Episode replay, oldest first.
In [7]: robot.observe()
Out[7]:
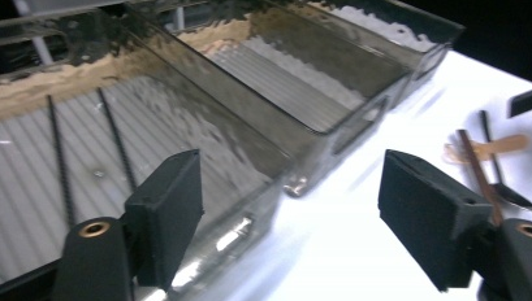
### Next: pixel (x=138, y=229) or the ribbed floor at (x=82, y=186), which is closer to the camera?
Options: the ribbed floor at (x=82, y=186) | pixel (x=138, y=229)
pixel (x=138, y=229)

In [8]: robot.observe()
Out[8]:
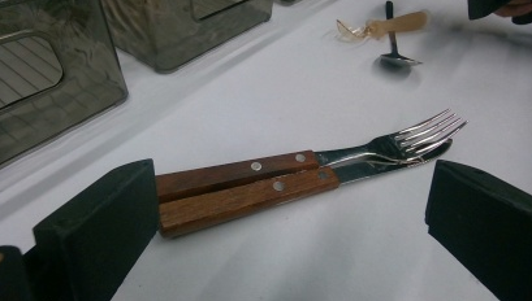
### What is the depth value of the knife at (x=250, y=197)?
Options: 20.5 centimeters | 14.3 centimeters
14.3 centimeters

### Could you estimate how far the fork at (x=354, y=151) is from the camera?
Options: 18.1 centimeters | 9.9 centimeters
18.1 centimeters

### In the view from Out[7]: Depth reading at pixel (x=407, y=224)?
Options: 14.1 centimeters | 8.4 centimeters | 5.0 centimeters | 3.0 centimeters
8.4 centimeters

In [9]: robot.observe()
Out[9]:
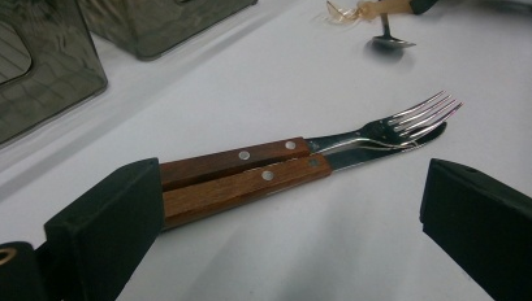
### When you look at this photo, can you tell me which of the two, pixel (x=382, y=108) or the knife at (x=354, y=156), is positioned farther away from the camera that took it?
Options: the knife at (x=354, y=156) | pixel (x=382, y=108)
pixel (x=382, y=108)

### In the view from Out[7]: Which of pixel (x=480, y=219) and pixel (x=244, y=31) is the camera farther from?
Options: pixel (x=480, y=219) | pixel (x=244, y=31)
pixel (x=244, y=31)

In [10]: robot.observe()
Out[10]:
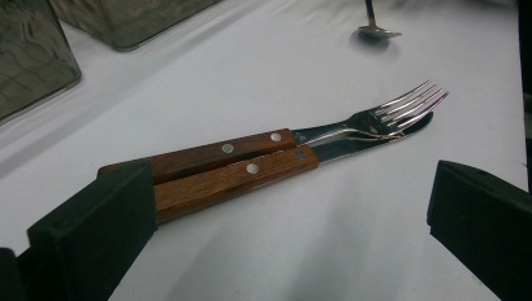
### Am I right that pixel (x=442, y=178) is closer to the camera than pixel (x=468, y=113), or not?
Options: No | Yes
Yes

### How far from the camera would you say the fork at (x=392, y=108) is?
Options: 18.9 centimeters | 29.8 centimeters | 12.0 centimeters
18.9 centimeters

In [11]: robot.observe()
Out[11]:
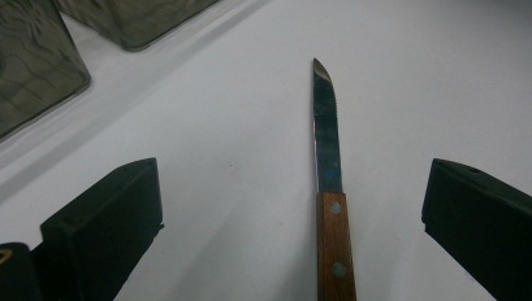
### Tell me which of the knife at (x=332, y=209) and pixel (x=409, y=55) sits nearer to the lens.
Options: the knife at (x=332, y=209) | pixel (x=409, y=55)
the knife at (x=332, y=209)

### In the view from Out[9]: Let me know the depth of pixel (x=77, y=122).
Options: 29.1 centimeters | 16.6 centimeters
16.6 centimeters

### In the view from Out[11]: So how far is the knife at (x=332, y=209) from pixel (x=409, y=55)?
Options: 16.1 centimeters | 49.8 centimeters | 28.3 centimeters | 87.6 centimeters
16.1 centimeters

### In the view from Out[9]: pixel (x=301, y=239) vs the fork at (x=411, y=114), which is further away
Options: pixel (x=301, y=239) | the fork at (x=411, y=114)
the fork at (x=411, y=114)

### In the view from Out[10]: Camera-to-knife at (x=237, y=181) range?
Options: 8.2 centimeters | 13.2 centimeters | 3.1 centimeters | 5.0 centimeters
13.2 centimeters

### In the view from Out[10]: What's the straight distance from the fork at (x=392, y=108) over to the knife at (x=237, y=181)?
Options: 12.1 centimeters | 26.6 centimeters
12.1 centimeters

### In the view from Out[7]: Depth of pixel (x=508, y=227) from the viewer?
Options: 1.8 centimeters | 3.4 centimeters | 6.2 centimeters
6.2 centimeters

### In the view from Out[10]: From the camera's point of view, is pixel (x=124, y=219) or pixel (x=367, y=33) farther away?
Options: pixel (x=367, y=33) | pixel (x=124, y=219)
pixel (x=367, y=33)

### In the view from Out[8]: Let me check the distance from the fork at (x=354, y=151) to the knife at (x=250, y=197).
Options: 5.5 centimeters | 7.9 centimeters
7.9 centimeters

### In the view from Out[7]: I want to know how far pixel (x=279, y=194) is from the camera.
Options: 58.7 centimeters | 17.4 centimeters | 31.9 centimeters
17.4 centimeters

